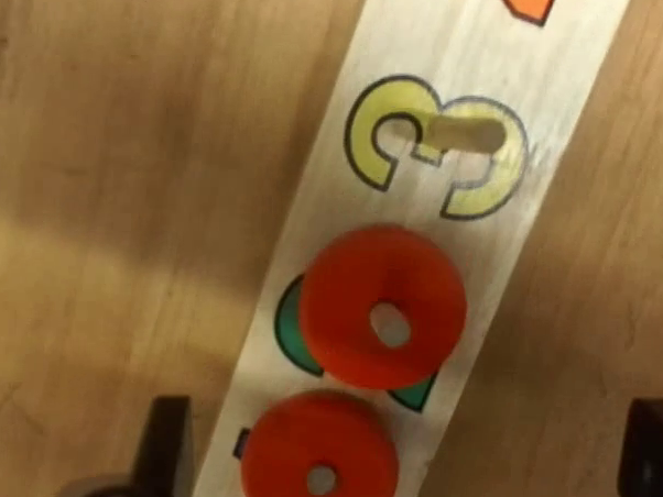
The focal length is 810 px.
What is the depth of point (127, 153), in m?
0.19
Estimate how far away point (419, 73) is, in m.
0.18
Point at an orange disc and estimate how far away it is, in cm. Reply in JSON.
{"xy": [321, 454], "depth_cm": 18.7}
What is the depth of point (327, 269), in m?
0.18
